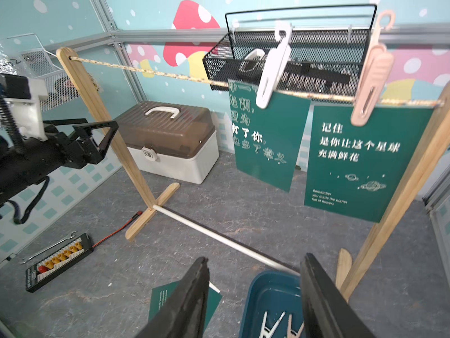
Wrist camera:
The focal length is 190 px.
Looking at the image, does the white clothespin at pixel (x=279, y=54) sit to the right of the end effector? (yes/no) yes
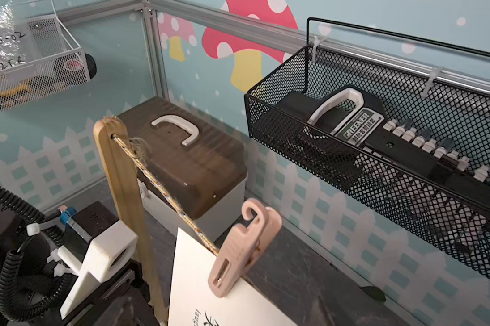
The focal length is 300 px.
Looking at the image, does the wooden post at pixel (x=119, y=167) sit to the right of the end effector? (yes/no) no
